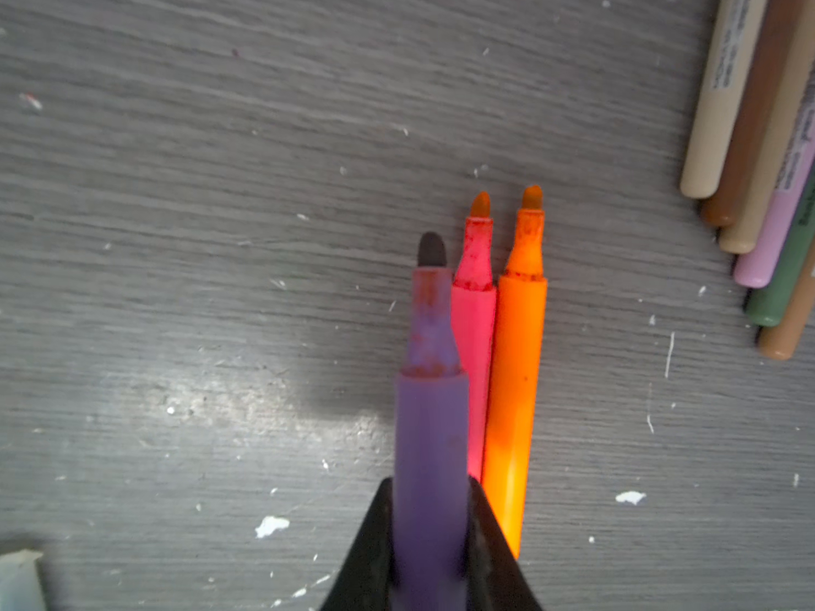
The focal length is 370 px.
To line the gripper up with the purple pen at pixel (420, 561), it needs to move 4 millimeters to the left.
The camera is separated from the orange pen at pixel (523, 284) by 108 millimeters.
The orange pen at pixel (523, 284) is positioned to the gripper's right.
For the jaws to point directly at the orange pen at pixel (523, 284), the camera frame direction is up.
